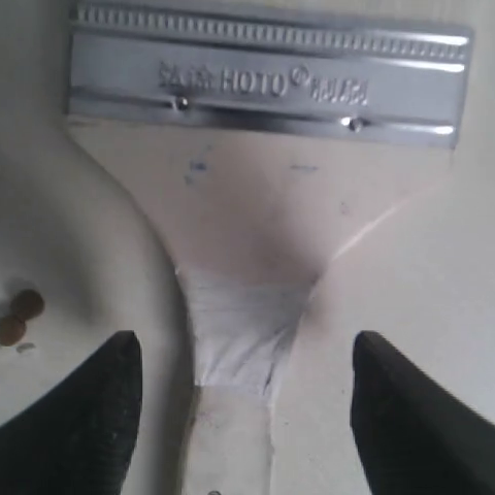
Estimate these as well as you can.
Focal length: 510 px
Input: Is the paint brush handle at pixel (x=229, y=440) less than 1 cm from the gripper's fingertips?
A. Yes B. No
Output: B
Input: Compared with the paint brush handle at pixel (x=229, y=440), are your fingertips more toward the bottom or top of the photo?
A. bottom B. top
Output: B
